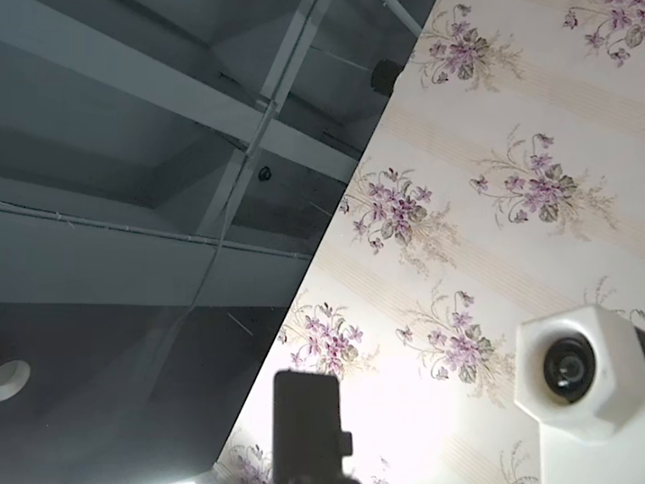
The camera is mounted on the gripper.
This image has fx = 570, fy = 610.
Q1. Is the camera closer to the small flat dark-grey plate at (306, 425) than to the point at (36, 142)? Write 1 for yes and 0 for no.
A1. 1

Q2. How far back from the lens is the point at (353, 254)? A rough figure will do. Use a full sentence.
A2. Looking through the camera, the point at (353, 254) is about 81 cm away.

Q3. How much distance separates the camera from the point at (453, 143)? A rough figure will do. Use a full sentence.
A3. The distance between the lens and the point at (453, 143) is 77 cm.

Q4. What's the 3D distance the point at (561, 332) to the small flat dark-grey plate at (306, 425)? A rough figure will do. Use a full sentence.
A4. The actual distance between the point at (561, 332) and the small flat dark-grey plate at (306, 425) is close to 12 cm.

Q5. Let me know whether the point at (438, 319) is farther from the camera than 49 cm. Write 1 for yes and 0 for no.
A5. 1

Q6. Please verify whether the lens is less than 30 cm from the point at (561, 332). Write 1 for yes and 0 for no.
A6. 1

